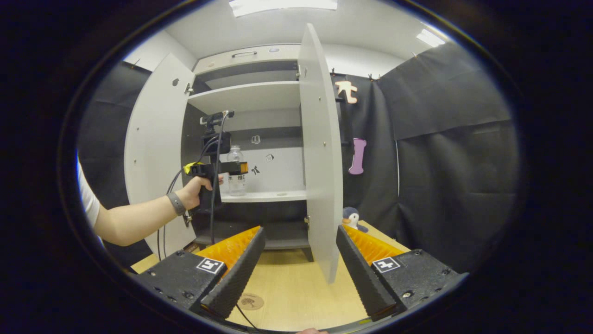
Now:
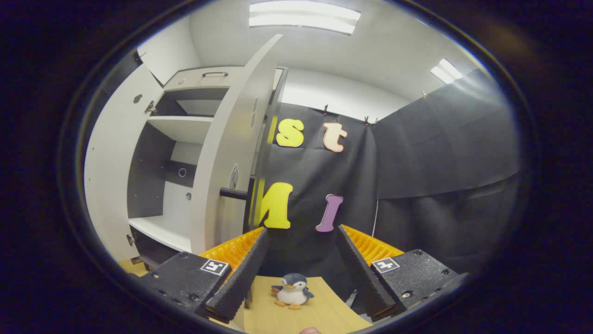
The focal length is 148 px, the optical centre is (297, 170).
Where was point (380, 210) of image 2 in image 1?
[400, 150]
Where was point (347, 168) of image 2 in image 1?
[364, 115]
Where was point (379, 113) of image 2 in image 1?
[381, 71]
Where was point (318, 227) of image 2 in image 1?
[350, 170]
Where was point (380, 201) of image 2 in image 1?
[398, 141]
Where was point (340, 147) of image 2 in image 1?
[354, 99]
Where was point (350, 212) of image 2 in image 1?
[375, 154]
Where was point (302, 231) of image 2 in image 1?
hidden
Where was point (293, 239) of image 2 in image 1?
hidden
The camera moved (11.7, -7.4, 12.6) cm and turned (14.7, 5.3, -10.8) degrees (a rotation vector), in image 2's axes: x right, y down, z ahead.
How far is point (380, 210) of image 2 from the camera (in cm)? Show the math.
Match in image 1: (400, 150)
Lens distortion: too large to triangulate
Depth by eye ≈ 71.6 cm
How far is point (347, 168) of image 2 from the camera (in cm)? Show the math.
Match in image 1: (364, 115)
Lens distortion: too large to triangulate
Depth by eye ≈ 82.9 cm
